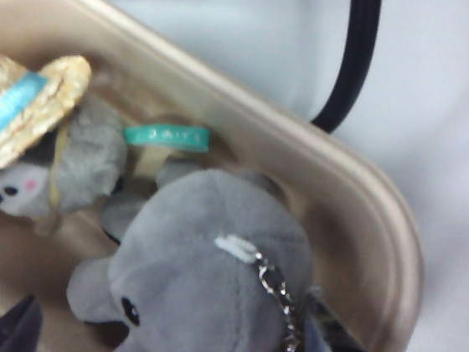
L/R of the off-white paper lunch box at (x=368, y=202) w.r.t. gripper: right
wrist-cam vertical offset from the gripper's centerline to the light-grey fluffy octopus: up by 0.008 meters
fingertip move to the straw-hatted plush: left by 0.051 meters, up by 0.027 meters and forward by 0.034 meters
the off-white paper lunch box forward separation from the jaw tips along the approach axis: 0.022 meters
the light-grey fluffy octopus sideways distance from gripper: right by 0.008 meters
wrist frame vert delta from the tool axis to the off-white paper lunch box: up by 0.014 meters
